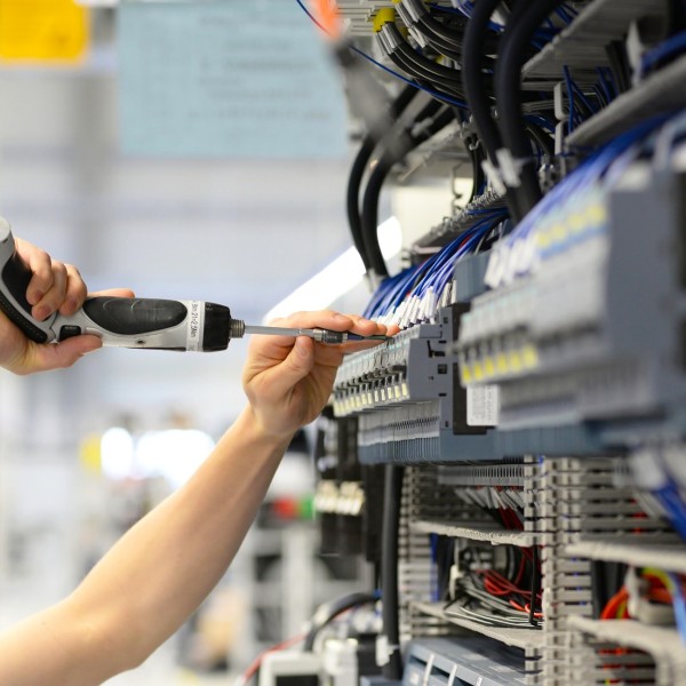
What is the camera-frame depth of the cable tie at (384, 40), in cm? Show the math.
Opposite edges: (382, 27), (388, 54)
Physical span parallel to the image plane ≈ 2.3 cm
Span in pixels = √((388 - 382)² + (54 - 27)²) = 28 px
Focal length ≈ 1540 px
Depth = focal length × physical span / span in pixels = 1540 × 2.3 / 28 = 126.5 cm
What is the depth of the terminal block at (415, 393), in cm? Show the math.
Opposite edges: (467, 306), (361, 462)
Physical span parallel to the image plane ≈ 14.5 cm
Span in pixels = √((467 - 361)² + (462 - 306)²) = 189 px
Depth = focal length × physical span / span in pixels = 1540 × 14.5 / 189 = 118.1 cm
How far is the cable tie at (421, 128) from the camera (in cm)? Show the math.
Opposite edges: (410, 135), (430, 119)
Physical span parallel to the image plane ≈ 2.5 cm
Span in pixels = √((430 - 410)² + (135 - 119)²) = 26 px
Depth = focal length × physical span / span in pixels = 1540 × 2.5 / 26 = 148.1 cm
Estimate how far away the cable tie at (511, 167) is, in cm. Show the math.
Opposite edges: (507, 148), (507, 186)
Physical span parallel to the image plane ≈ 2.6 cm
Span in pixels = 186 - 148 = 38 px
Depth = focal length × physical span / span in pixels = 1540 × 2.6 / 38 = 105.4 cm
